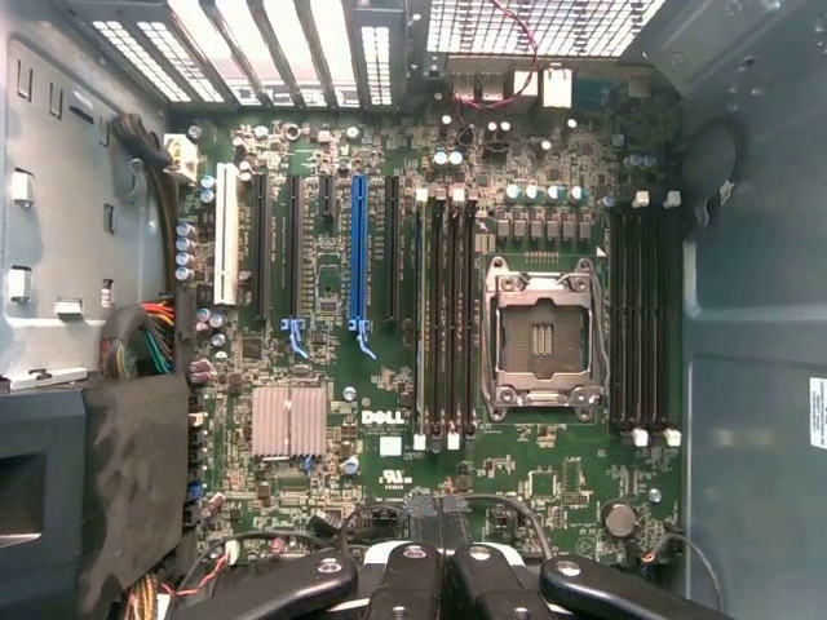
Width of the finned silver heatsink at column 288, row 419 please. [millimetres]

roughly 45 mm

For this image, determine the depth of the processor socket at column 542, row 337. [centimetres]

It's 32.4 cm away.

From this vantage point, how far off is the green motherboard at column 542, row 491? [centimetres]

32.5 cm, roughly.

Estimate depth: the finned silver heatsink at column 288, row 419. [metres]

Close to 0.315 m.

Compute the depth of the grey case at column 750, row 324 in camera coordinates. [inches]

Somewhere near 10.5 in.

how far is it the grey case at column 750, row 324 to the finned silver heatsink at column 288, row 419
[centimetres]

It's about 26.7 cm.

